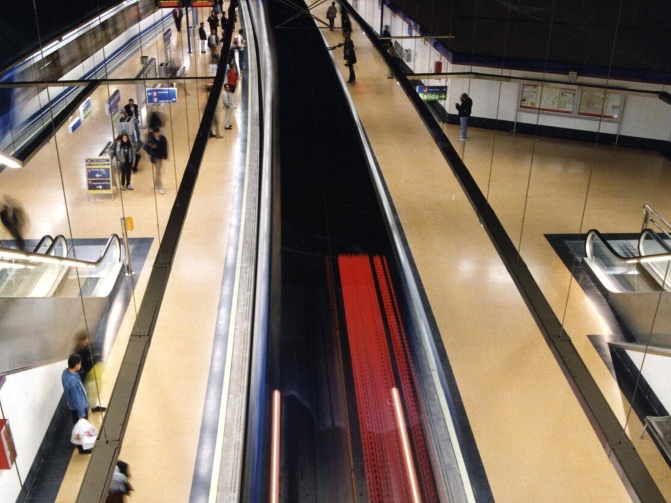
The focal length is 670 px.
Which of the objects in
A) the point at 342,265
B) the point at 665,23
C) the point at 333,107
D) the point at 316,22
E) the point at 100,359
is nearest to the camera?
the point at 100,359

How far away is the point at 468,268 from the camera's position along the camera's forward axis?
33.2 feet

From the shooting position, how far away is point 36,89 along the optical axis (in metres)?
5.77

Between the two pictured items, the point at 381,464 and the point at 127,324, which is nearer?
the point at 381,464

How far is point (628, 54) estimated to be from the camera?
1413 centimetres

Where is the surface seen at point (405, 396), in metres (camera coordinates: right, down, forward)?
(0.74, 1.53, 7.16)

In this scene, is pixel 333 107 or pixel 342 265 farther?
pixel 333 107

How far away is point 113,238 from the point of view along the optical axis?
8841mm

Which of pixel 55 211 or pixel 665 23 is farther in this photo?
pixel 665 23

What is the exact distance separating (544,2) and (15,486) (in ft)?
44.4

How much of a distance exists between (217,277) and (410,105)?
10.4 meters

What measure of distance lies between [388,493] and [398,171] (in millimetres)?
8971

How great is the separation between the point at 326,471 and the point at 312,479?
0.15 meters

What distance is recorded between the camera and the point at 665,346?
22.1 feet

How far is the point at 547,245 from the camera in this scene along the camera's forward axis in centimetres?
1078

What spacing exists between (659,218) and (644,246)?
2.06 feet

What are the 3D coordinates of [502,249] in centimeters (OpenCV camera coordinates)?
(119, -1, 487)

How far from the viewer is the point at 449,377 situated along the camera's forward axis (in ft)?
25.4

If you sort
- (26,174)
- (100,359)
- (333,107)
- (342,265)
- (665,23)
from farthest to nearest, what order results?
1. (333,107)
2. (665,23)
3. (342,265)
4. (100,359)
5. (26,174)

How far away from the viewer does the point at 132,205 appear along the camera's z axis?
11.6 m

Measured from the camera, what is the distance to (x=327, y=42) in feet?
78.9

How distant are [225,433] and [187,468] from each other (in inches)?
21.2

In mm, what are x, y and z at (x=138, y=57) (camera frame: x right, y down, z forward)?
(-4052, -3996, 13614)
